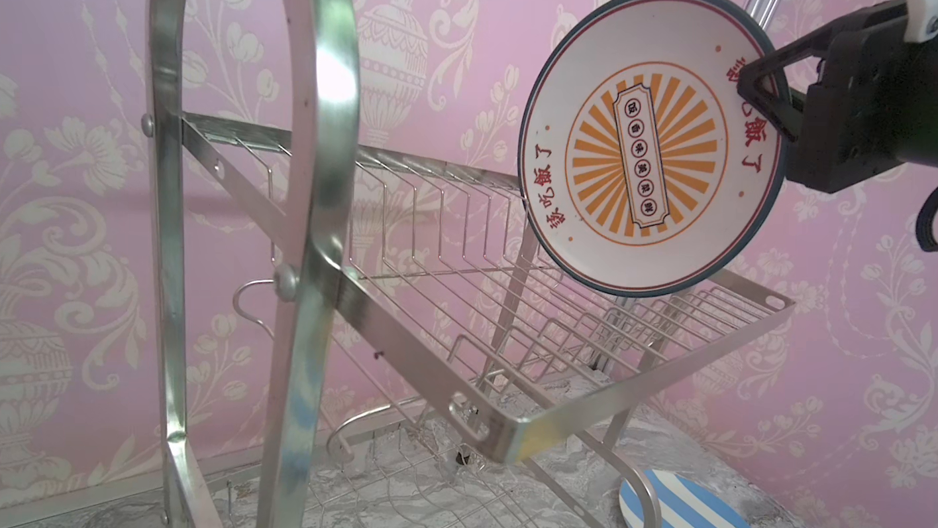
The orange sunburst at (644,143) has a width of 12 cm.
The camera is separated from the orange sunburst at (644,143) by 34 cm.
